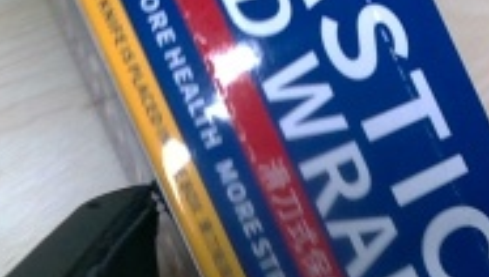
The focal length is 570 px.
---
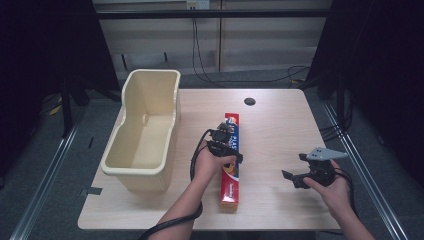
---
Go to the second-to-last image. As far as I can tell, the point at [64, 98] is 128 millimeters from the camera.
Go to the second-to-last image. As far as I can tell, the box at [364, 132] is 100 millimeters from the camera.
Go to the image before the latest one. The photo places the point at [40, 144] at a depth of 125 millimeters.
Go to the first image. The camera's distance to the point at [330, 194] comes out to 97 millimeters.
